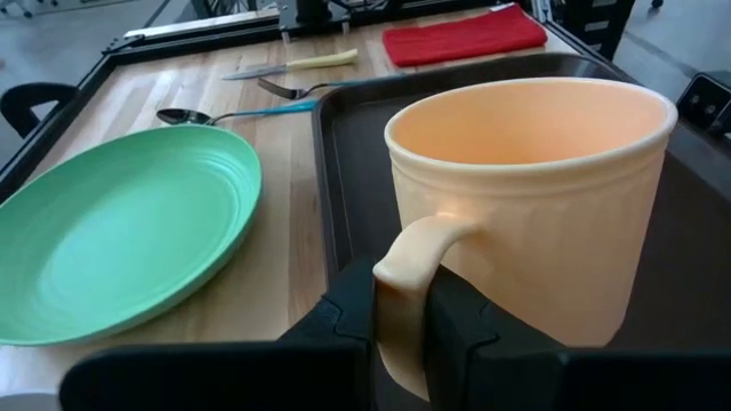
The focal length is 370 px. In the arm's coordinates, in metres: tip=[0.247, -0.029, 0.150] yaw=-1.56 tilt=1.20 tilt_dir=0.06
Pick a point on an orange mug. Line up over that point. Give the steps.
Orange mug: at (531, 195)
Where the gripper would land: (401, 273)
Offset right in the image ≈ 0.035 m
Offset up in the image ≈ 0.002 m
Image right, in the arm's axes = (cos(yaw), sin(yaw)) = (cos(-1.56), sin(-1.56)) = (0.011, -1.000)
Image up, in the arm's axes = (-sin(yaw), cos(yaw)) = (1.000, 0.011)
Move = offset right × image right + offset up × image up = 0.035 × (0.011, -1.000) + 0.002 × (1.000, 0.011) = (0.002, -0.035) m
Target = tip + move = (0.247, -0.029) + (0.002, -0.035) = (0.249, -0.064) m
Length of the move = √(0.002² + (-0.035)²) = 0.035 m
Lined up before moving (within 0.02 m)? 0.035 ≥ 0.02, so no
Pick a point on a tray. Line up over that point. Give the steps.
Tray: at (342, 126)
Where the gripper would land: (401, 273)
Offset right in the image ≈ -0.058 m
Offset up in the image ≈ 0.333 m
Image right, in the arm's axes = (cos(yaw), sin(yaw)) = (cos(-1.56), sin(-1.56)) = (0.011, -1.000)
Image up, in the arm's axes = (-sin(yaw), cos(yaw)) = (1.000, 0.011)
Move = offset right × image right + offset up × image up = -0.058 × (0.011, -1.000) + 0.333 × (1.000, 0.011) = (0.332, 0.062) m
Target = tip + move = (0.247, -0.029) + (0.332, 0.062) = (0.579, 0.033) m
Length of the move = √(0.332² + 0.062²) = 0.338 m
Lined up before moving (within 0.02 m)? 0.338 ≥ 0.02, so no
